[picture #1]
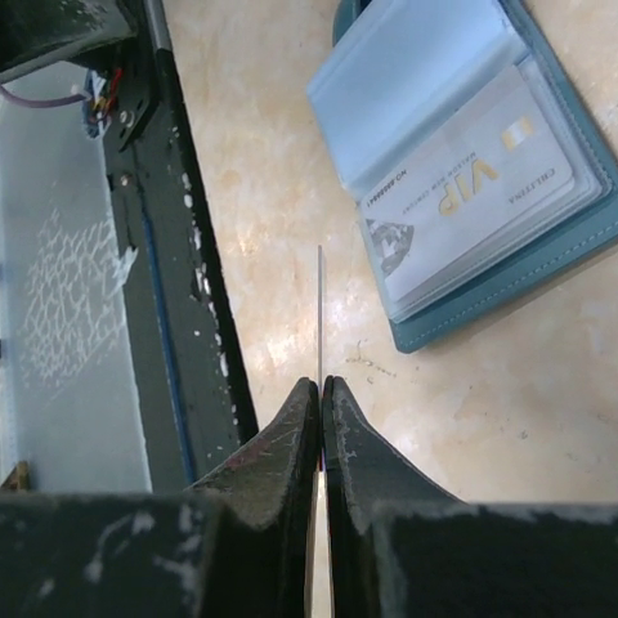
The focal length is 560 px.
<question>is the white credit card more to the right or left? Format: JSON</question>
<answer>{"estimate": "right"}</answer>
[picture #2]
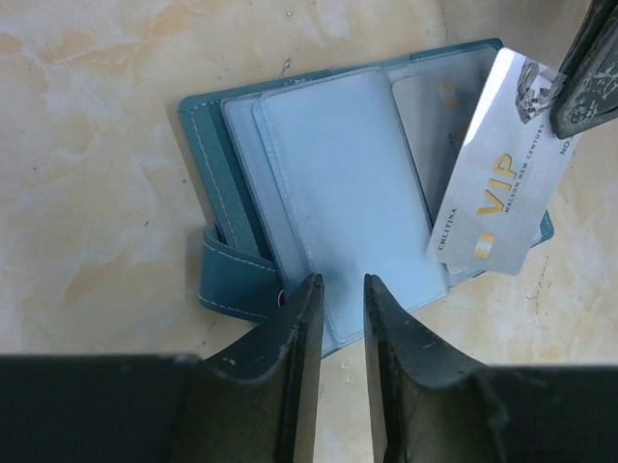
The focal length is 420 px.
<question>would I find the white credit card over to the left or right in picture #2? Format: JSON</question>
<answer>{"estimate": "right"}</answer>
